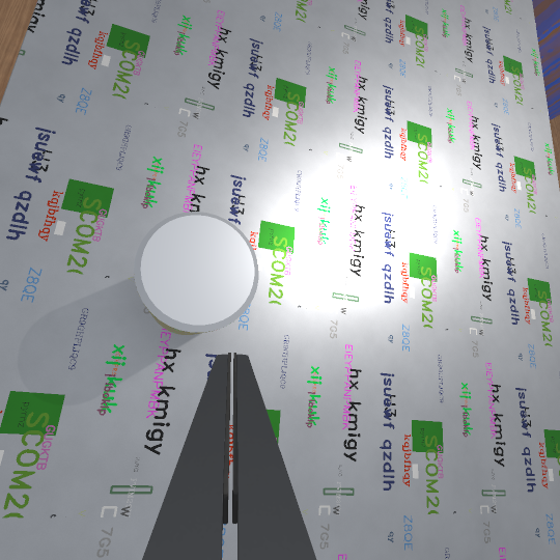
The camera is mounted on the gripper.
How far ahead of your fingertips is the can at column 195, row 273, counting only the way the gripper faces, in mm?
82mm
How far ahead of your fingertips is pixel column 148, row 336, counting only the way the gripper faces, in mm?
151mm
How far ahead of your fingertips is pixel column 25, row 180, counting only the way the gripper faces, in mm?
201mm
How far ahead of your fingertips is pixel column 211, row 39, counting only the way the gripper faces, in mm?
334mm
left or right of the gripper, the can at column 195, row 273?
Left
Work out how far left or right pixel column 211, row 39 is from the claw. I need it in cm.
Left by 2.4cm
